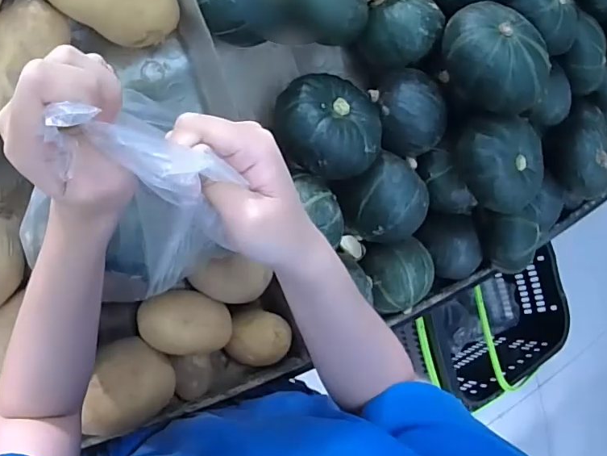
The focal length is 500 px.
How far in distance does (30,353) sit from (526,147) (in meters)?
0.482

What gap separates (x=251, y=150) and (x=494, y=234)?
15.82 inches

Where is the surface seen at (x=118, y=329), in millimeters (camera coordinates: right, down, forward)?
(-185, 105, 470)

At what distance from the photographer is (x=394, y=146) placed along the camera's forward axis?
1.626ft

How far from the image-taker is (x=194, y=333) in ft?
1.437

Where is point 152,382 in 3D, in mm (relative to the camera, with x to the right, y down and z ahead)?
(-134, 144, 426)

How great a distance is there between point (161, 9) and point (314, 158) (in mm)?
183

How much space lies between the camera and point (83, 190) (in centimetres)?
19.0

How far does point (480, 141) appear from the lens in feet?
1.515

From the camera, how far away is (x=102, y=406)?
0.406m

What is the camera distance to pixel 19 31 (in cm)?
33.1

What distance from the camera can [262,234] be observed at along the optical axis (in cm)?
24.2

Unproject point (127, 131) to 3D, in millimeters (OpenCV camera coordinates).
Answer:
(-69, -39, 185)

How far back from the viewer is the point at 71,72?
0.158m

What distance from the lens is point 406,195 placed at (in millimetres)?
479
